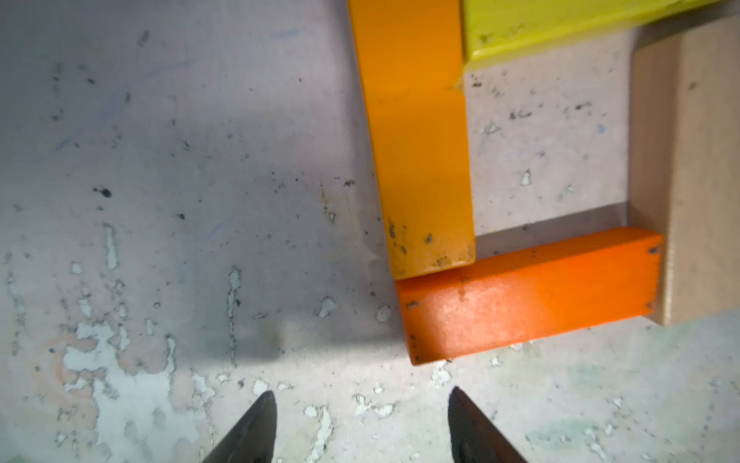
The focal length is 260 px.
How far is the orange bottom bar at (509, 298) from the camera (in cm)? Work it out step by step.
Physical size ≈ 9.0 cm
Edges: (403, 322), (659, 265)
Size in pixels = √((659 - 403)² + (322 - 265)²) = 262 px
Distance = focal length × physical size / size in pixels = 260 × 9.0 / 262 = 8.9 cm
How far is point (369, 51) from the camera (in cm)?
6.8
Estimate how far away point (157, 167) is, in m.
0.09
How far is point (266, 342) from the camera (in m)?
0.11
